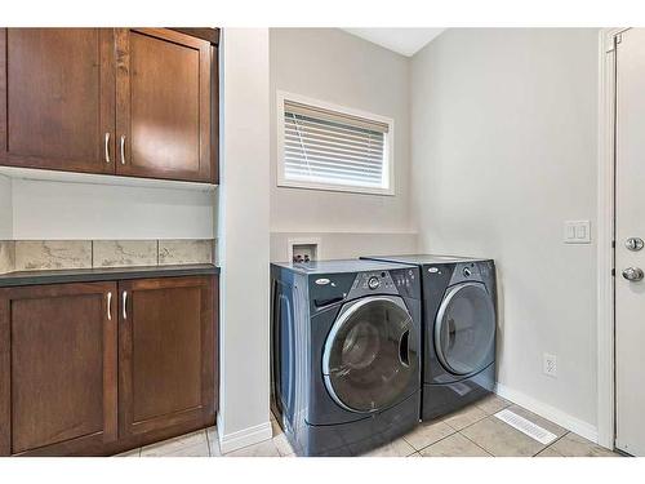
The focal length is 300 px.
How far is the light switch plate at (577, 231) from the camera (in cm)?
162.6
